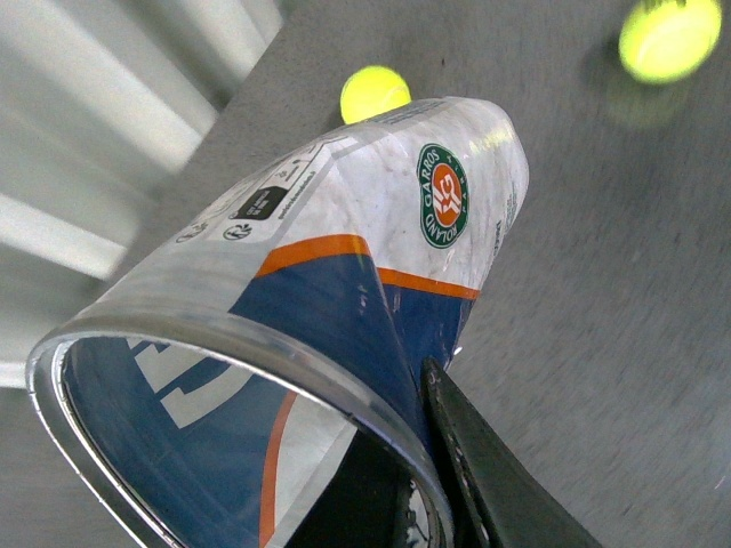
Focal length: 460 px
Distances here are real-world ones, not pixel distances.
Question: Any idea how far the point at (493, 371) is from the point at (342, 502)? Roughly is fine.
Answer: Roughly 31 centimetres.

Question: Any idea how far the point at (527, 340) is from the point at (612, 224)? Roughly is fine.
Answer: Roughly 12 centimetres.

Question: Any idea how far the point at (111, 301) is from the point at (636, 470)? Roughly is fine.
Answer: Roughly 35 centimetres.

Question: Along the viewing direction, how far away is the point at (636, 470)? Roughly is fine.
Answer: I'd say 31 centimetres.

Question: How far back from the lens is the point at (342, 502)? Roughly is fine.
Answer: It's roughly 6 centimetres from the lens.

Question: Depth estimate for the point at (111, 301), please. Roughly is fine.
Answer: Looks like 7 centimetres.

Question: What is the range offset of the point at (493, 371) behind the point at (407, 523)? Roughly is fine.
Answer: 29 centimetres more distance.

